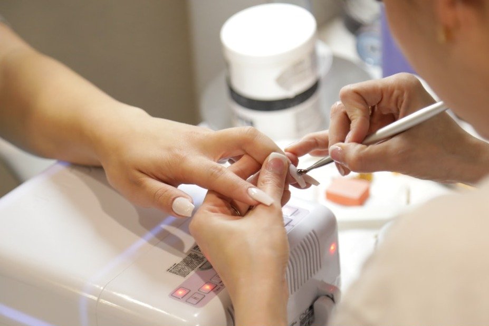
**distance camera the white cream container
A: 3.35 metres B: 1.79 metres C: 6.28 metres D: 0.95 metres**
D

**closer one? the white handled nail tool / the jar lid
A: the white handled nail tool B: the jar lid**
A

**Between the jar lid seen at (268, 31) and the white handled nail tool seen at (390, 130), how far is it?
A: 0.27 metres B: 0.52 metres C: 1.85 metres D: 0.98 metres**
A

